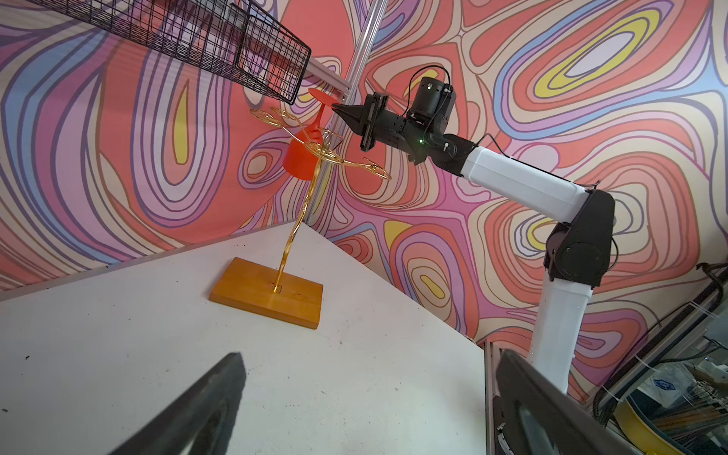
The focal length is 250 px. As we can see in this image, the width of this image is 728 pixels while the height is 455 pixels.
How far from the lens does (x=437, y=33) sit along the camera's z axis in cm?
70.2

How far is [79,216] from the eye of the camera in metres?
0.412

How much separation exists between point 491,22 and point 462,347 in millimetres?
794

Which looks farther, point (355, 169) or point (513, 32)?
point (355, 169)

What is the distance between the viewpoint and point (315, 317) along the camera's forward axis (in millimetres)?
532

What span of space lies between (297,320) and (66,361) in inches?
12.15

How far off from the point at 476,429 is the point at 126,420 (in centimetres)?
55.4

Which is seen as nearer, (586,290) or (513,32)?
(586,290)

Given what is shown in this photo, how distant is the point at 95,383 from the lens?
12.48 inches

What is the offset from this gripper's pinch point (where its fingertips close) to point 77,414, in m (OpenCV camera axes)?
(-0.327, 0.151, 0.194)

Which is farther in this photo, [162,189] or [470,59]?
[470,59]

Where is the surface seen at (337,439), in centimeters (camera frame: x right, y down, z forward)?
(-4.3, 30.0, 37.7)

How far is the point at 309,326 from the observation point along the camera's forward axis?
522 millimetres

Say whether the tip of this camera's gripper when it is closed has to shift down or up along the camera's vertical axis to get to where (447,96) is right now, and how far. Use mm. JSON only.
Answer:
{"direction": "up", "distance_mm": 262}

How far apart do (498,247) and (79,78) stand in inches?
34.77

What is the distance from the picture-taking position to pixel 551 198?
39.2 centimetres

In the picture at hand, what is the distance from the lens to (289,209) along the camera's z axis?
0.899 m

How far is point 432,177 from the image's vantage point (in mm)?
764

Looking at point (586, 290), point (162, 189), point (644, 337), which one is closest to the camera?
point (586, 290)

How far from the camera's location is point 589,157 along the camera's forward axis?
603mm

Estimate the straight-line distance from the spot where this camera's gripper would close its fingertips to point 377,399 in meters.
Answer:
0.439

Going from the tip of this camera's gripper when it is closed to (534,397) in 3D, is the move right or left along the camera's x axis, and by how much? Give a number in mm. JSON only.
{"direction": "right", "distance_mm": 50}

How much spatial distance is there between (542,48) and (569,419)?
2.593 ft

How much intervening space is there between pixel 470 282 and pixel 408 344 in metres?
0.284

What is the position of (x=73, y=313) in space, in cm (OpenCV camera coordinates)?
(-42.7, 12.2, 37.1)

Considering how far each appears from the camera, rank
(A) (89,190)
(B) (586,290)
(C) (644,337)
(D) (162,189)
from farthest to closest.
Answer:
(C) (644,337)
(D) (162,189)
(A) (89,190)
(B) (586,290)

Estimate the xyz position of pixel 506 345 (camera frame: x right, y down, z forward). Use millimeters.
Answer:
(415, 337, 754)
